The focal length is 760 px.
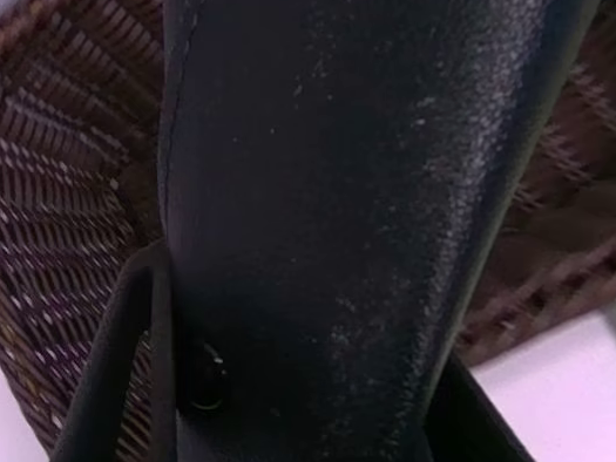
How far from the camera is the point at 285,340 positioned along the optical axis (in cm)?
8.8

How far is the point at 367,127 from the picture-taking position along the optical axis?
7.5 centimetres

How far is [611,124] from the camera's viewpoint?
1.050ft

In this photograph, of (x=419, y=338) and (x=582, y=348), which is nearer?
(x=419, y=338)

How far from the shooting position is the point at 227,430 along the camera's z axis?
10.2 cm

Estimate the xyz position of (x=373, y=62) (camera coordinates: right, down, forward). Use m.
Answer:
(0.006, -0.015, 0.073)

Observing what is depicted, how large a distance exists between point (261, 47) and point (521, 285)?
0.167 m

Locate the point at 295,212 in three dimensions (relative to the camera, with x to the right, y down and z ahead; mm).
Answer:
(-2, -2, 83)

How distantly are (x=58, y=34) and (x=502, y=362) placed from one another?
230 millimetres

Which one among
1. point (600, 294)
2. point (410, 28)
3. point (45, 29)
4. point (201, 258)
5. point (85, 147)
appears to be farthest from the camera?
point (85, 147)

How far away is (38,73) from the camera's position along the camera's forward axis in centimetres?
32.1

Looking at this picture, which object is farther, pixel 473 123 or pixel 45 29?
pixel 45 29

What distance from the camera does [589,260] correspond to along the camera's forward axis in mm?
226

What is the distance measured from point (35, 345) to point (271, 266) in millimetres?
223

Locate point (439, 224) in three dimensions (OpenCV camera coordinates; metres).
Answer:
(0.012, 0.000, 0.076)

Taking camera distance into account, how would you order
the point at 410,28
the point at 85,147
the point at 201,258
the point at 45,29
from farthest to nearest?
the point at 85,147
the point at 45,29
the point at 201,258
the point at 410,28

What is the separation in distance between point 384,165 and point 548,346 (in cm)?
26.6

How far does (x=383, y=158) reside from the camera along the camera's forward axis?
0.247 ft

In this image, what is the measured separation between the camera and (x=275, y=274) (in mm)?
87

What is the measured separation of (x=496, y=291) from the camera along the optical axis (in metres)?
0.236

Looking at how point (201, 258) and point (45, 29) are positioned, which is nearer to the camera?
point (201, 258)
